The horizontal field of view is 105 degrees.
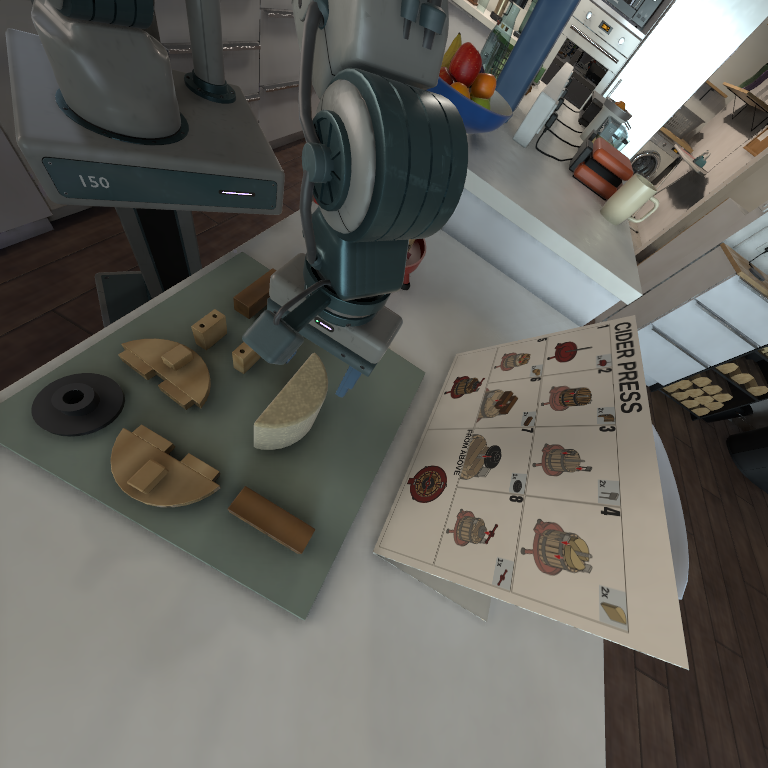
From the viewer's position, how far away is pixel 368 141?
0.13m

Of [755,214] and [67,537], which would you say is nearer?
[67,537]

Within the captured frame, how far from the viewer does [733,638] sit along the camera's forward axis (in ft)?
4.99

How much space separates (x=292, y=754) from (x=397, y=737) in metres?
0.11

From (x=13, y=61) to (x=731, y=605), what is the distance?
3236mm

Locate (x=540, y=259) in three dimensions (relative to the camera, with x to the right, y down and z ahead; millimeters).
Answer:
(450, -358, 839)

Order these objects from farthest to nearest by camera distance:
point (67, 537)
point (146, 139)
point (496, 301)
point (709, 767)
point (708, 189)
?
point (708, 189)
point (709, 767)
point (496, 301)
point (146, 139)
point (67, 537)

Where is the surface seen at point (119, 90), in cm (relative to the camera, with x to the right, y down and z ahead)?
(-36.4, -40.4, 40.2)

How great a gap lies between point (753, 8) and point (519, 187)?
3.28 metres

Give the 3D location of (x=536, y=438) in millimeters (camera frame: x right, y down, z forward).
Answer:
(199, 71, 382)

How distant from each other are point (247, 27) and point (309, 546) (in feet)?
7.23

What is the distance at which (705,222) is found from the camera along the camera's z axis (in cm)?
213.7

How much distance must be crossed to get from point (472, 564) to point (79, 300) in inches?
62.65

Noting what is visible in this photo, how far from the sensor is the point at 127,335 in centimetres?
40.8

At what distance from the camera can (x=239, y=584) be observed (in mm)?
335

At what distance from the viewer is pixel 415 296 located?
2.264 feet

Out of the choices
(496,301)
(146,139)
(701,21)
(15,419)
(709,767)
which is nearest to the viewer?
(15,419)

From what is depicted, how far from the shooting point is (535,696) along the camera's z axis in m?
0.39

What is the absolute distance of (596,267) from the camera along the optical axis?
789 mm

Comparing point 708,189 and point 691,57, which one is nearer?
point 691,57

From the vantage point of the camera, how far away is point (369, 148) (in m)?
0.13

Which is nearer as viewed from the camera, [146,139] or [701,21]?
[146,139]

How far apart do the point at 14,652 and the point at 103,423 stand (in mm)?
210
